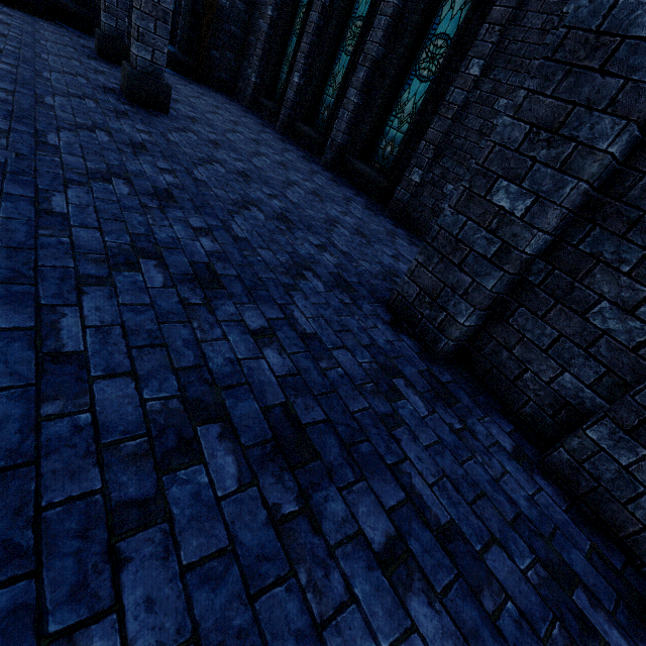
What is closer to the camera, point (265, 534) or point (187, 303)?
point (265, 534)

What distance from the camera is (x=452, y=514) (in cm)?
178

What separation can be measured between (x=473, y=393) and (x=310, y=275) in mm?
1917

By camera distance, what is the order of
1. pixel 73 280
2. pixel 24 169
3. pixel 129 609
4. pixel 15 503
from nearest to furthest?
pixel 129 609
pixel 15 503
pixel 73 280
pixel 24 169

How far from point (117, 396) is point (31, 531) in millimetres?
578

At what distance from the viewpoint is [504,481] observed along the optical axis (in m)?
2.14

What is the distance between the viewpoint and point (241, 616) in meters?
1.11

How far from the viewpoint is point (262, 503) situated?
55.9 inches

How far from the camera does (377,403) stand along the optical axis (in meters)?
2.24

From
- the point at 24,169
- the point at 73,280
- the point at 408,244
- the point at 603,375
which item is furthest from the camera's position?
the point at 408,244

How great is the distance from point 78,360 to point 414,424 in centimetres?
201

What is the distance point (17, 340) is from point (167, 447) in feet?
2.96

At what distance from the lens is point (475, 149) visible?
5.91 m

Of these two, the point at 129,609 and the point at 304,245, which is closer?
the point at 129,609

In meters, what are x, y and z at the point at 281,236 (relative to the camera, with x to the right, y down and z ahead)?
(-0.50, -1.03, 3.85)

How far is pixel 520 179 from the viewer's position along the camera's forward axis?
246 cm

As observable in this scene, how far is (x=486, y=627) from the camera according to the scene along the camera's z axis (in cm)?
140

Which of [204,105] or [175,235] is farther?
[204,105]

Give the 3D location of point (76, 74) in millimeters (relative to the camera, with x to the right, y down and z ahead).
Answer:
(-4468, -4505, 5848)

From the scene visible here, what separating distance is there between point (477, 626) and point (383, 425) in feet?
3.25

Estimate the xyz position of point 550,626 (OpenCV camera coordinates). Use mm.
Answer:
(1068, 1423, 1516)

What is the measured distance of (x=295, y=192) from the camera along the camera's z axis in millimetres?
5676

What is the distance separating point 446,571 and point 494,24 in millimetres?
7806
